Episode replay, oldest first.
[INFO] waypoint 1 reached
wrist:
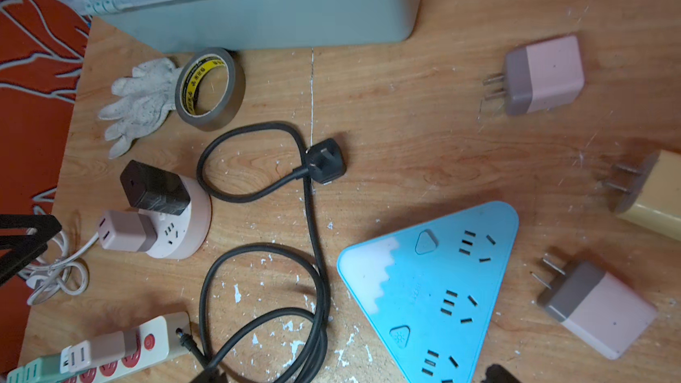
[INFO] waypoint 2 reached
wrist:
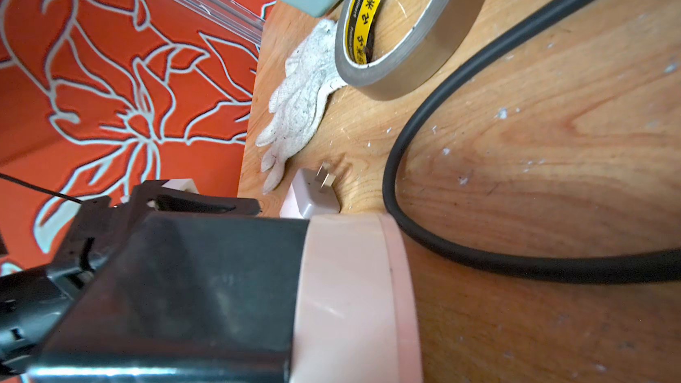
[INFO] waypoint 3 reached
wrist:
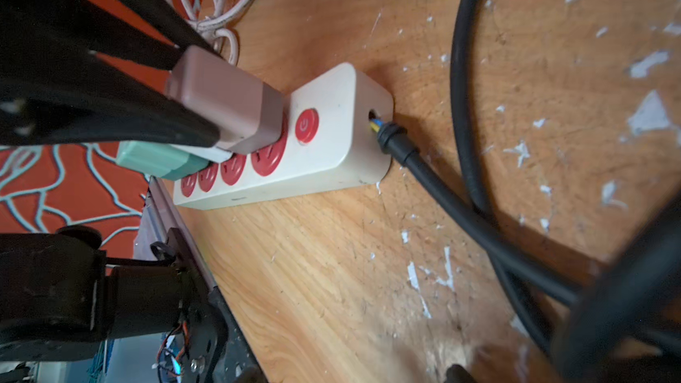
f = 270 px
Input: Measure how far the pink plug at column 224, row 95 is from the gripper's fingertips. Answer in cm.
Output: Approx. 11.7cm
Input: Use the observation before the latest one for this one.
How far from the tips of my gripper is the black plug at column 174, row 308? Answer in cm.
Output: Approx. 6.1cm
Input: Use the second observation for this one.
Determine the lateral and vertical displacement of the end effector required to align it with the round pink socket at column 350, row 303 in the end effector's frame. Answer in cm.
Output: Left 0.1cm, then up 3.7cm
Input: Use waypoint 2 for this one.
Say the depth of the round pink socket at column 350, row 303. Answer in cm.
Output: Approx. 7.4cm
